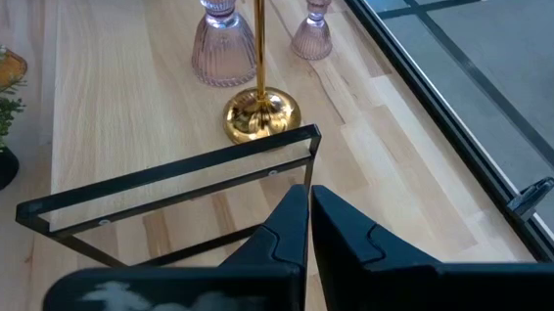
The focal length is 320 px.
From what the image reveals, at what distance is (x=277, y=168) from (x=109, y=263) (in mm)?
194

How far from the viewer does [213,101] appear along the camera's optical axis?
11.22 inches

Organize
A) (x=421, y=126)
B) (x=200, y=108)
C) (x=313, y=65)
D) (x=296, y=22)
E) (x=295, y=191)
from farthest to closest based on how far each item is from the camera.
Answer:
(x=296, y=22) > (x=313, y=65) > (x=421, y=126) > (x=200, y=108) > (x=295, y=191)

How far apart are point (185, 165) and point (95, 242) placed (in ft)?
0.75

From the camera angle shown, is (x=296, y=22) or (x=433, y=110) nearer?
(x=433, y=110)

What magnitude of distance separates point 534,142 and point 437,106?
4.927ft

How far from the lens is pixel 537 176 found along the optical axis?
143.6 centimetres

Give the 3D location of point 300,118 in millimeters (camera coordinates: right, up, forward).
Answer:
(20, 31, 270)

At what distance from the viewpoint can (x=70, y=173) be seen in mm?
246

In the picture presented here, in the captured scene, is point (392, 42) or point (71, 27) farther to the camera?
point (392, 42)

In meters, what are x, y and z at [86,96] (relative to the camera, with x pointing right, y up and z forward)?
(-0.171, 0.053, 0.286)

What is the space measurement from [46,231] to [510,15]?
269.1cm

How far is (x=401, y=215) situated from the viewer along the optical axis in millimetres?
388

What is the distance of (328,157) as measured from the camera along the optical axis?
0.43 meters

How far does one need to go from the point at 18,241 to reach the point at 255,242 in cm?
42.2

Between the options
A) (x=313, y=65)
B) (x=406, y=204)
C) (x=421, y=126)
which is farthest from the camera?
(x=313, y=65)

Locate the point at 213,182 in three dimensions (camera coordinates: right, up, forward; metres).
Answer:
(-0.048, -0.020, 0.243)

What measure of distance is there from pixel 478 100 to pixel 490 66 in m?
0.32

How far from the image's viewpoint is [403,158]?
16.91 inches

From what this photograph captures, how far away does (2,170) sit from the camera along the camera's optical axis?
15.31 inches

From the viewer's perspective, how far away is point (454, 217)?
1.271 feet

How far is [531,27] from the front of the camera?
1984 millimetres

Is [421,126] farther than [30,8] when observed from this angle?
No
